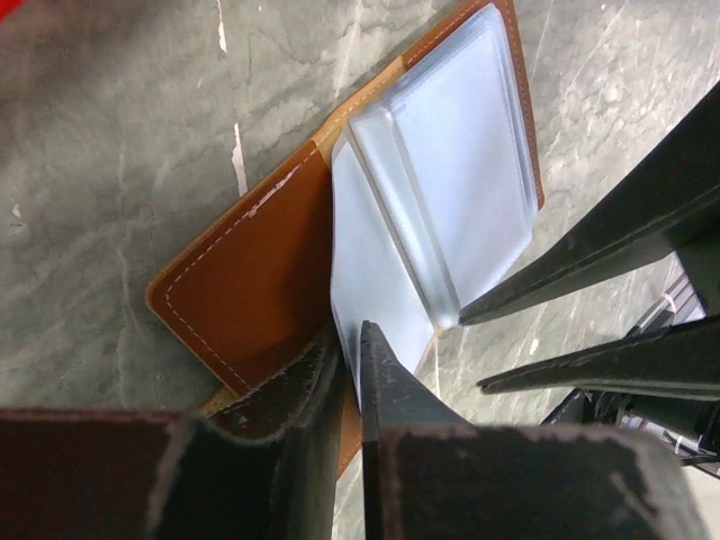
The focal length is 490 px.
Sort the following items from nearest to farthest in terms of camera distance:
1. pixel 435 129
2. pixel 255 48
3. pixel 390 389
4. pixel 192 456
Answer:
pixel 192 456 → pixel 390 389 → pixel 255 48 → pixel 435 129

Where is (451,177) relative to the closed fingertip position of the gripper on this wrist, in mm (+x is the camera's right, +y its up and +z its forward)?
(34, 51, 22)

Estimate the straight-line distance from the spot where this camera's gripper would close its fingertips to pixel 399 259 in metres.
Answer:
0.033

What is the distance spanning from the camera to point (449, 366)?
221mm

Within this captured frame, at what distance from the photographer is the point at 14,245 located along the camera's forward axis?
0.311 ft

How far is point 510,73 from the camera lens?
0.181 m

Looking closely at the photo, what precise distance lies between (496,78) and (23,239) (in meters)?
0.155

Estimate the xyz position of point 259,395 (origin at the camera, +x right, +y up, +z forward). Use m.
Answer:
(-0.018, -0.023, 0.089)

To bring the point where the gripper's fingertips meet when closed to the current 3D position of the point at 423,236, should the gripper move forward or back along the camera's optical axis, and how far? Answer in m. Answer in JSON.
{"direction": "forward", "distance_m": 0.019}

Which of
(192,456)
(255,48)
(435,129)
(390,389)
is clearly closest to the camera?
(192,456)

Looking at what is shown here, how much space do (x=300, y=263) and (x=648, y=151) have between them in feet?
1.011

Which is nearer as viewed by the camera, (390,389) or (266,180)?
(390,389)

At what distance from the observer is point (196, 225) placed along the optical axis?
0.393 ft

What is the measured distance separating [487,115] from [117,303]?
0.138 metres

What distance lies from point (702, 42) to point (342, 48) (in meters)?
0.372

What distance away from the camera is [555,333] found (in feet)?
0.989

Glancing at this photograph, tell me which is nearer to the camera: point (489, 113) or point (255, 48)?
point (255, 48)

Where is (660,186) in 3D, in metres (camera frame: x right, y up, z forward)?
(0.073, 0.020, 0.115)

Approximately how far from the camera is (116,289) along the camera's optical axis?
110mm

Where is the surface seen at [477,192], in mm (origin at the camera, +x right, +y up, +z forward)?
(45, 29, 183)

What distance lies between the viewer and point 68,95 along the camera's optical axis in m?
0.095

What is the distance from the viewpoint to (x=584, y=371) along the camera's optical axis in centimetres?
13.2

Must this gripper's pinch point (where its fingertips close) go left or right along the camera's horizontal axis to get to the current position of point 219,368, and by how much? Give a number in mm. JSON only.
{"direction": "left", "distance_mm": 36}

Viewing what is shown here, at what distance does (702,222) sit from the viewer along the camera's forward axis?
0.125 meters

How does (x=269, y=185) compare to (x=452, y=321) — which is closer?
(x=269, y=185)

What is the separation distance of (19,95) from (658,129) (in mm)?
381

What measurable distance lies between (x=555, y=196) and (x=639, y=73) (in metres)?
0.113
